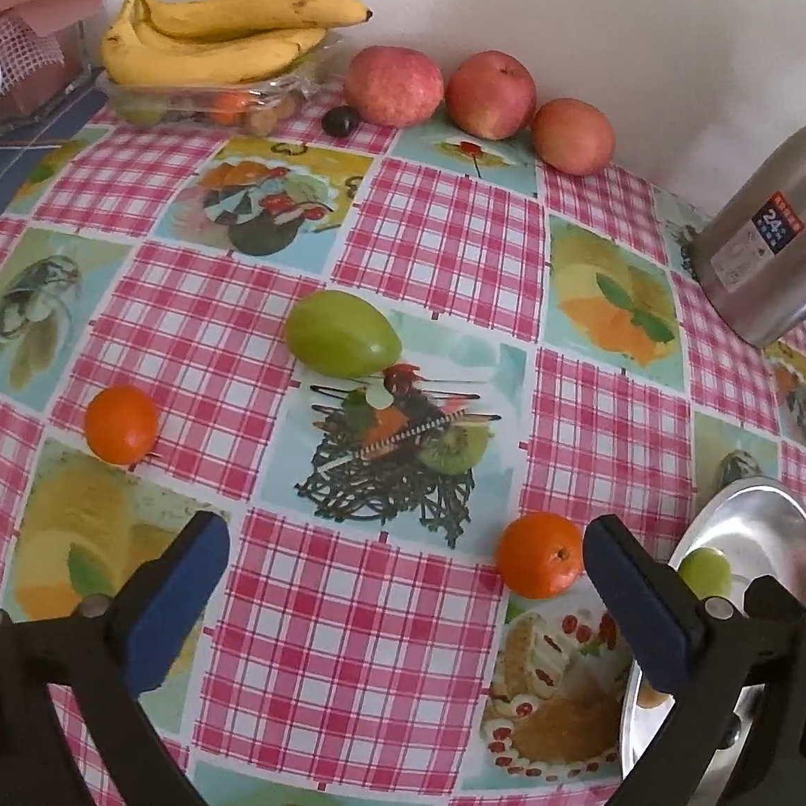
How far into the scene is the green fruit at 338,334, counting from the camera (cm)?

18.2 cm

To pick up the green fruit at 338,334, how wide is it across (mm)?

51 mm

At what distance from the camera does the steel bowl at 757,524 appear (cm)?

20.8 cm

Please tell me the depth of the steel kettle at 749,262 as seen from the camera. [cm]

24.4 cm

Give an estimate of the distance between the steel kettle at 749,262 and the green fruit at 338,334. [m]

0.317 m

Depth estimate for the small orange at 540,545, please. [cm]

16.1 cm

